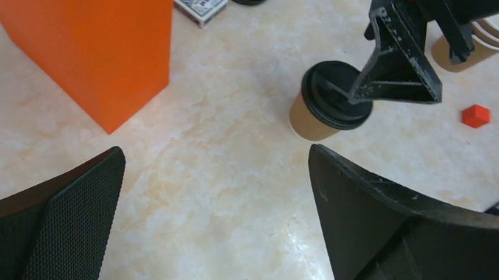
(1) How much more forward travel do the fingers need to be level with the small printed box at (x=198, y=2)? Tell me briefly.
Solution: Roughly 15.0 inches ahead of the tips.
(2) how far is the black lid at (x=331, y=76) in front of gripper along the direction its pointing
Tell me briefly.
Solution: The black lid at (x=331, y=76): 7.7 inches.
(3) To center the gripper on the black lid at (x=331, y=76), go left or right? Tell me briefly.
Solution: Going by the photo, right.
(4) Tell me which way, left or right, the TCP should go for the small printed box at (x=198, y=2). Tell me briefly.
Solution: Should be left.
